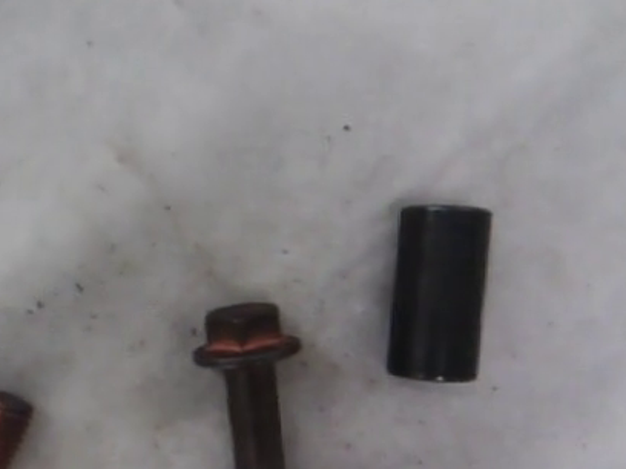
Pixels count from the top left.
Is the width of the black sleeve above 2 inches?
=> no
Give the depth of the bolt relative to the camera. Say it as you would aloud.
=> five inches
